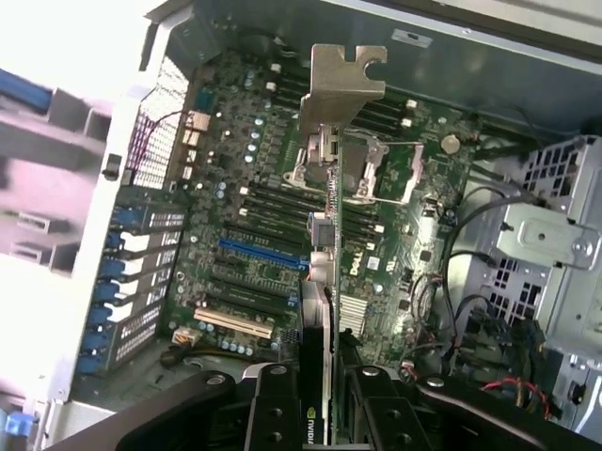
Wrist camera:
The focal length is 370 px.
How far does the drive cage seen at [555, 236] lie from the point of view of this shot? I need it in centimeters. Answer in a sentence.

The drive cage seen at [555, 236] lies at roughly 31.8cm from the camera.

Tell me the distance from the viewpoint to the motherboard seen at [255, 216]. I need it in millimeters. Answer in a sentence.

The distance between the lens and the motherboard seen at [255, 216] is 405mm.

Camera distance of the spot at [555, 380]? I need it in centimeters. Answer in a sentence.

The camera is separated from the spot at [555, 380] by 32.0cm.

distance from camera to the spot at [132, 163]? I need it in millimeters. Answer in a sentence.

The spot at [132, 163] sits 277mm from the camera.

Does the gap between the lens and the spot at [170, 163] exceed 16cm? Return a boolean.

true

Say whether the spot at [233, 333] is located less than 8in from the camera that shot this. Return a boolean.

false

